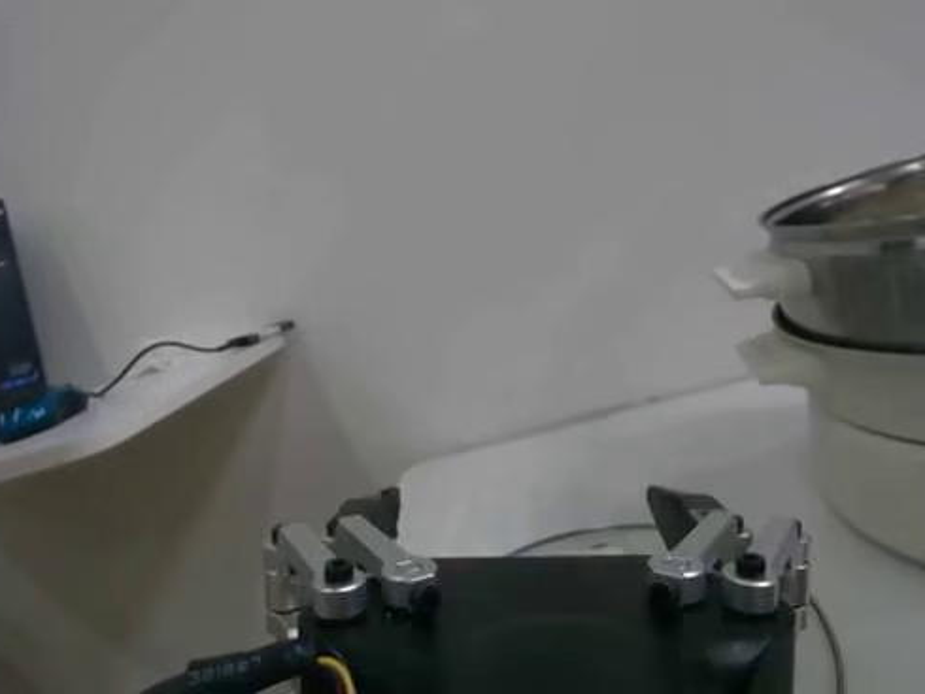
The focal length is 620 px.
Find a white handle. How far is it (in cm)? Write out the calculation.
Location: (765, 276)
Edge pixels: (714, 275), (808, 275)
Span in the image = 808 - 714 = 94 px
Actual span: about 6.2 cm
Depth = focal length * actual span / span in the image = 620 * 6.2 / 94 = 40.9 cm
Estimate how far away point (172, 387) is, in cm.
59.9
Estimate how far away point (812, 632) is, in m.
0.35
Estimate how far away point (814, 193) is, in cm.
49.5
